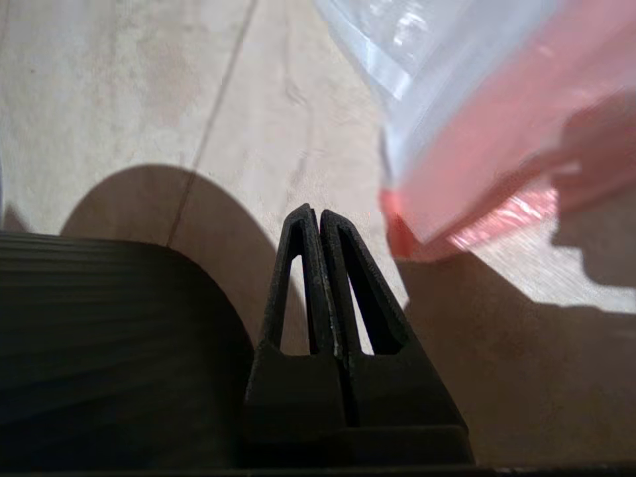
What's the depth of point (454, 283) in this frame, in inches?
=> Close to 6.1 in.
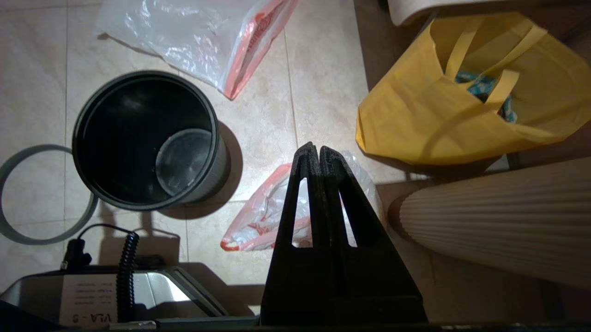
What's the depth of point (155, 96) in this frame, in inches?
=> Close to 24.1 in.
